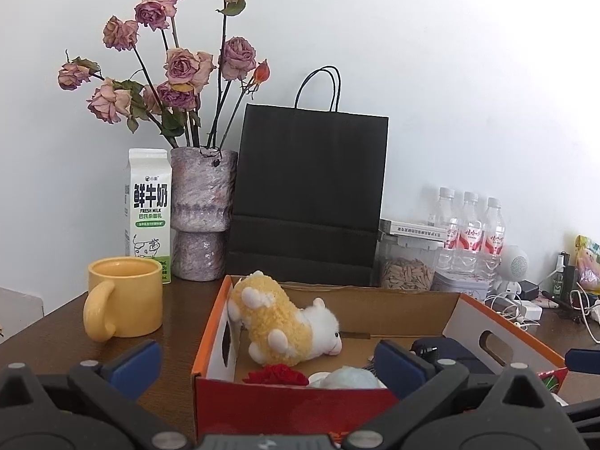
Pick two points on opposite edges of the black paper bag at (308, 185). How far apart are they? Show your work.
True size ≈ 25.1 cm
Edge pixels: (236, 177), (381, 195)
Size in pixels = √((381 - 236)² + (195 - 177)²) = 146 px
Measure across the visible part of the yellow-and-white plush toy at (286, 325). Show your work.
True size ≈ 10.4 cm
Edge pixels: (257, 271), (305, 360)
Size in pixels = √((305 - 257)² + (360 - 271)²) = 101 px
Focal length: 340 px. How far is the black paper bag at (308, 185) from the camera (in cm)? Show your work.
Distance from the camera = focal length · true size / size in pixels = 340 · 25.1 / 146 = 58.5 cm
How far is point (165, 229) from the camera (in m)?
0.553
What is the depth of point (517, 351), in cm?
28.2
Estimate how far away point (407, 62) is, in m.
0.583
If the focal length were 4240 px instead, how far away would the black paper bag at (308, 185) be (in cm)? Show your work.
Distance from the camera = focal length · true size / size in pixels = 4240 · 25.1 / 146 = 728.9 cm
